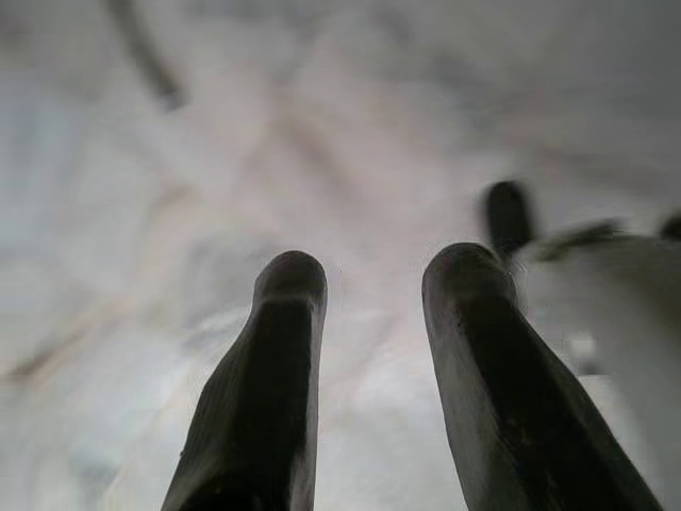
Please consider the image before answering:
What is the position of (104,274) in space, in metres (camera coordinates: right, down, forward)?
(-0.396, 0.032, 0.716)

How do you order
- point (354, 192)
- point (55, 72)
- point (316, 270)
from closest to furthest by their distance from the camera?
1. point (316, 270)
2. point (354, 192)
3. point (55, 72)

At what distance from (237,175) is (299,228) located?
12.2 centimetres

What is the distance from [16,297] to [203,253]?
0.382m

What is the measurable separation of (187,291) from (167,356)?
11.8 centimetres

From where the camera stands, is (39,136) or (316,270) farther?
(39,136)

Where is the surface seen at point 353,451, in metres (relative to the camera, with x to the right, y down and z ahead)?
(0.015, 0.285, 0.626)

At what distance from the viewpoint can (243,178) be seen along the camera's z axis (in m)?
0.622

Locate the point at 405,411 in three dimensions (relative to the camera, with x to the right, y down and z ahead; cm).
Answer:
(8.6, 21.8, 60.3)

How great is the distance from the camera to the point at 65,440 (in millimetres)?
767

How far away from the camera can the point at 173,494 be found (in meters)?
0.057

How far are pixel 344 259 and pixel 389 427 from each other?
0.809ft

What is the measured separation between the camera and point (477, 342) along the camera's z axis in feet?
0.225

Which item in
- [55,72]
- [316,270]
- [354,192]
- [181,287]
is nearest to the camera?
[316,270]

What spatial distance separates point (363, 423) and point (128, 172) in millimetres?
540

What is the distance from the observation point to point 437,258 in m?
0.101

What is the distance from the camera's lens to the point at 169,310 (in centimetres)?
68.3

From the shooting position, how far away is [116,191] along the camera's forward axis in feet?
2.330

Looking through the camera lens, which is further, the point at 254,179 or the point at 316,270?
the point at 254,179

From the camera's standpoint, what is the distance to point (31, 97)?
746mm

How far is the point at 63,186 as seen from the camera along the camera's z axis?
0.733m

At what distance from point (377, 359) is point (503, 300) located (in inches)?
21.30
